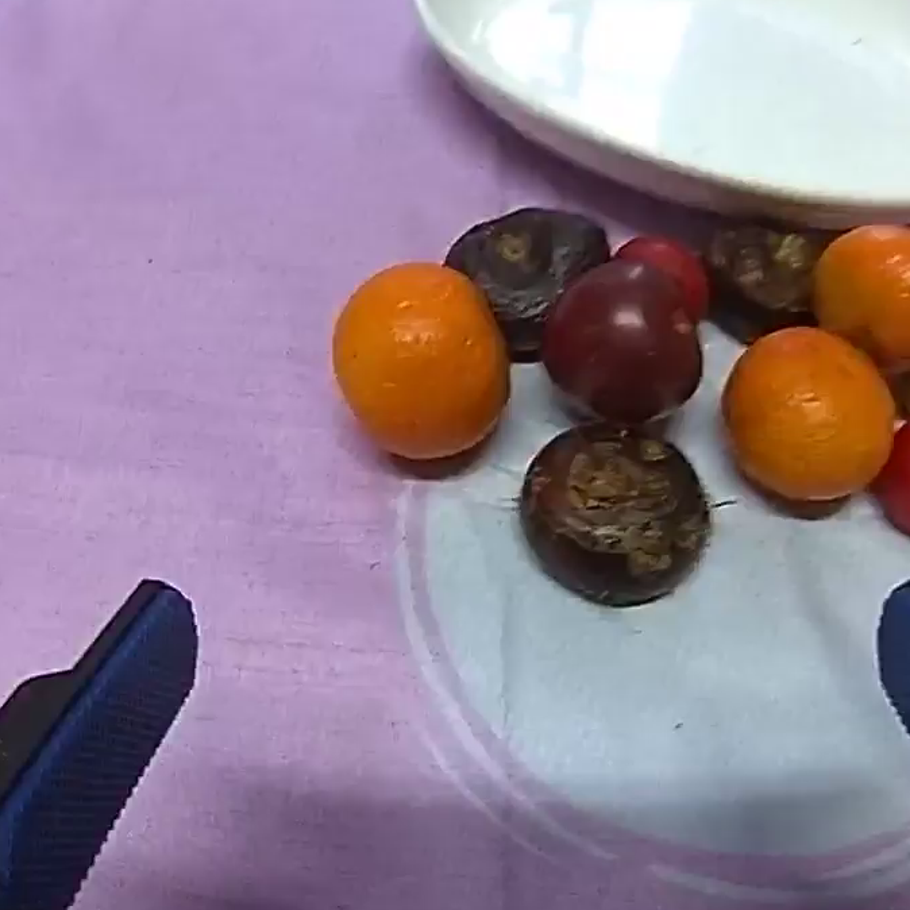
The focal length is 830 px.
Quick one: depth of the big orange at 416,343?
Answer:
18.0 cm.
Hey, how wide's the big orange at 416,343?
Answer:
3.8 cm.
